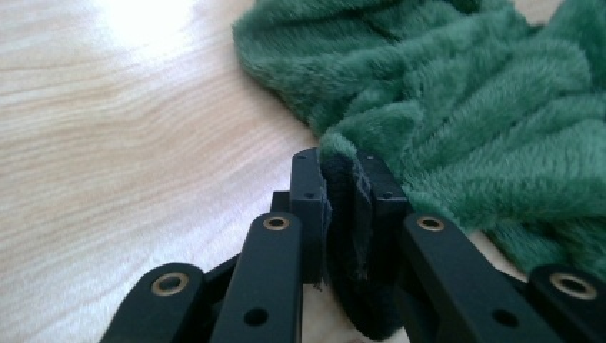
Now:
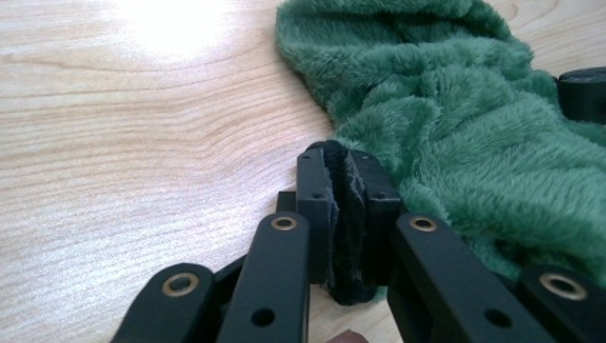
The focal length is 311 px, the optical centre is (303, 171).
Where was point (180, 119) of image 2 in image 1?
[118, 103]
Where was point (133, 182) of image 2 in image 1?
[75, 168]
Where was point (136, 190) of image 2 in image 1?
[79, 175]
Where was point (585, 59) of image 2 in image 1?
out of view
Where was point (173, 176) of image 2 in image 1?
[115, 157]
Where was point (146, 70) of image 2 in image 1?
[78, 62]
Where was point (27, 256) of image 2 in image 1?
out of view
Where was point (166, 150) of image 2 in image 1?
[106, 134]
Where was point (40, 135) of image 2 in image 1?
out of view
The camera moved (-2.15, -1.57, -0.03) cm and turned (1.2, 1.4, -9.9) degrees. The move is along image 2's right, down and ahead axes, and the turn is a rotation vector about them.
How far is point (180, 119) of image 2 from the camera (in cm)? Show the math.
In image 1: (118, 103)
Lens distortion: small
Without the rotation = (118, 103) rotated by (-1.2, -1.4, 9.9) degrees = (123, 77)
Parallax in x = 123 - 180 = -57 px
Pixels from centre = 123 - 303 = -180 px
Depth = (focal length × move right - pixels from centre × move ahead) / parallax = (311 × (-2.15) - (-180) × (-0.03)) / (-57) = (-668.65 - 5.4) / (-57) = -674.05 / (-57) = 11.8 cm
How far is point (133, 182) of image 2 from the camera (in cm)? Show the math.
In image 1: (75, 168)
Lens distortion: small
Without the rotation = (75, 168) rotated by (-1.2, -1.4, 9.9) degrees = (67, 134)
Parallax in x = 67 - 133 = -66 px
Pixels from centre = 67 - 303 = -236 px
Depth = (focal length × move right - pixels from centre × move ahead) / parallax = (311 × (-2.15) - (-236) × (-0.03)) / (-66) = (-668.65 - 7.08) / (-66) = -675.73 / (-66) = 10.2 cm
